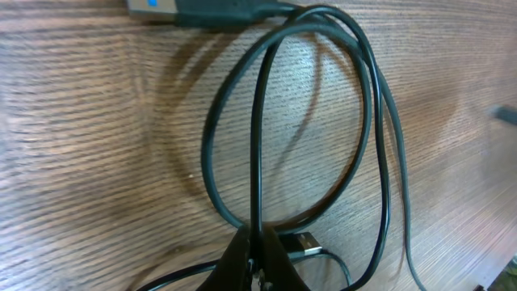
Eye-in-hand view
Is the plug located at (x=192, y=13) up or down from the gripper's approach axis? up
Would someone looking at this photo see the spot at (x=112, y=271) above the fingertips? no
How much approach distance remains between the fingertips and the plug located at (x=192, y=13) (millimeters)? 23 millimeters
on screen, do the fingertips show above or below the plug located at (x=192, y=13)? below
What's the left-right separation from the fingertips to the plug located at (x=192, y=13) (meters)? left 0.02 meters
